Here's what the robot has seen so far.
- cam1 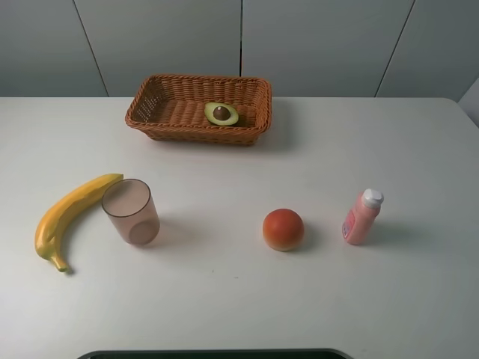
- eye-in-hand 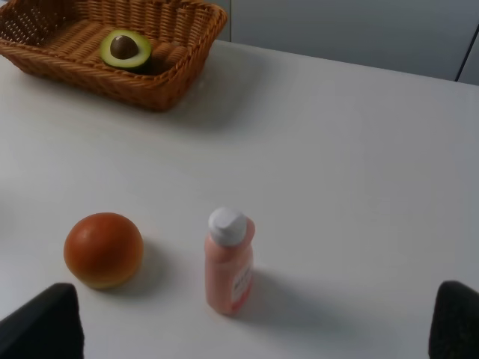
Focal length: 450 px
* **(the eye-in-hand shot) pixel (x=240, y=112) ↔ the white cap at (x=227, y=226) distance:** 285 mm
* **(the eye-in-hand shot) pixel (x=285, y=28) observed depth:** 747 mm
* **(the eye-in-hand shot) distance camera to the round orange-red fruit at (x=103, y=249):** 372 mm
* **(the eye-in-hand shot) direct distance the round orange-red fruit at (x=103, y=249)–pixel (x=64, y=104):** 275 mm
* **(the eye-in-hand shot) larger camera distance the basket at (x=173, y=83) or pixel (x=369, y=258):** the basket at (x=173, y=83)
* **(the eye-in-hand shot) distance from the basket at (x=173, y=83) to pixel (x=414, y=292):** 336 mm
